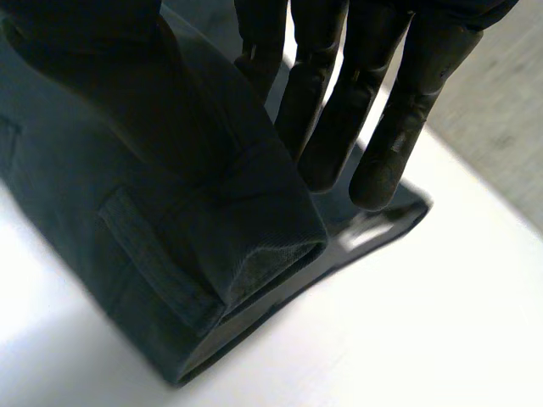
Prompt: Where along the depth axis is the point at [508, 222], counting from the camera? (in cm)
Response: about 55.7 cm

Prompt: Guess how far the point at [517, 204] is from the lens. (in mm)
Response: about 599 mm

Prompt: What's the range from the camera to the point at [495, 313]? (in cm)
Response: about 40.3 cm

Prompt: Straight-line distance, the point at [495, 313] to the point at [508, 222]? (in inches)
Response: about 8.8 in

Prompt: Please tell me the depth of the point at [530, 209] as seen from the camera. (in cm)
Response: about 58.8 cm

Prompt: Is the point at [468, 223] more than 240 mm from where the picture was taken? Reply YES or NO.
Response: YES

